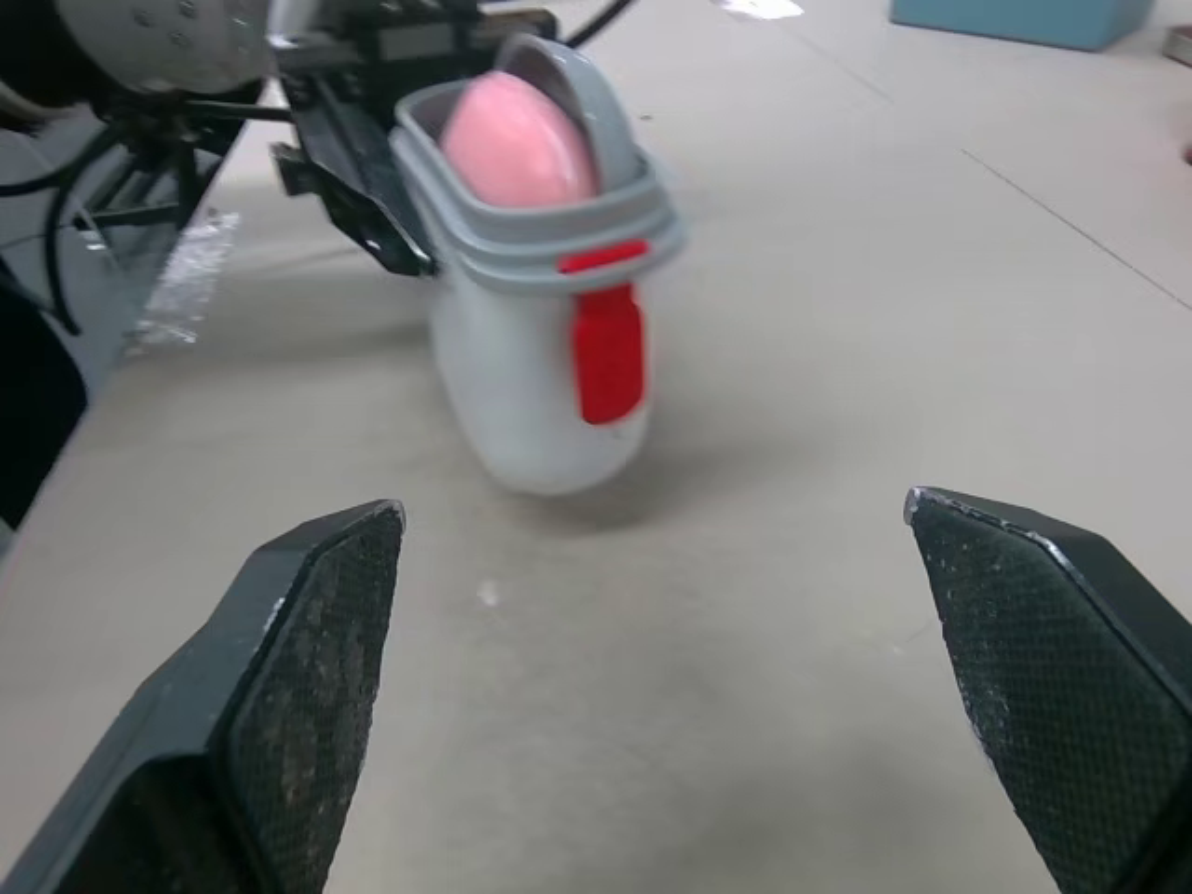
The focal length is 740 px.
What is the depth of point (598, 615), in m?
0.174
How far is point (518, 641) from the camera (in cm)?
17.1
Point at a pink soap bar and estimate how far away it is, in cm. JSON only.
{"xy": [511, 144], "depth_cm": 14.5}
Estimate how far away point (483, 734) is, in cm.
15.3
